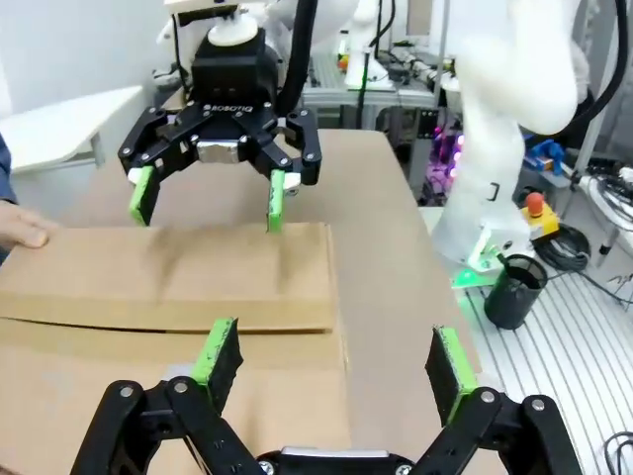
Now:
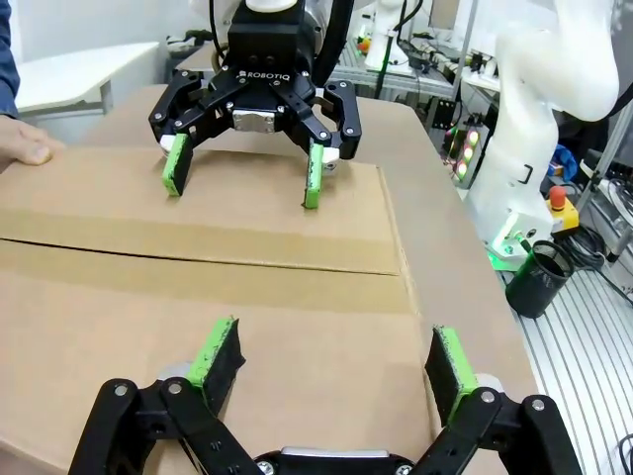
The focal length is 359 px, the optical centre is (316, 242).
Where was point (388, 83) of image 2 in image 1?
[369, 100]
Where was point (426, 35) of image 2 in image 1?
[406, 43]
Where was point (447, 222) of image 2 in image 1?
[411, 253]
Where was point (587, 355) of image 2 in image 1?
[570, 359]
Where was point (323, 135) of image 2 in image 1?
moved
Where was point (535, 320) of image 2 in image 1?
[514, 331]
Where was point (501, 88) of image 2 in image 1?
[463, 108]
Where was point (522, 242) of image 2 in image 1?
[498, 256]
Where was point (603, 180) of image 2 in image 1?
[584, 177]
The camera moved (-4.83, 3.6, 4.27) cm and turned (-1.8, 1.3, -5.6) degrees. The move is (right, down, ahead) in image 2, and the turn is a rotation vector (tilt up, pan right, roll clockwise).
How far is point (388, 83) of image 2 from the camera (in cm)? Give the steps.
Same point in image 1: (369, 100)
Lens distortion: too large to triangulate
Estimated depth ≈ 139.0 cm
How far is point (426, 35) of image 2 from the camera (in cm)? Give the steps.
Same point in image 1: (406, 43)
Lens distortion: too large to triangulate
Estimated depth ≈ 202.1 cm
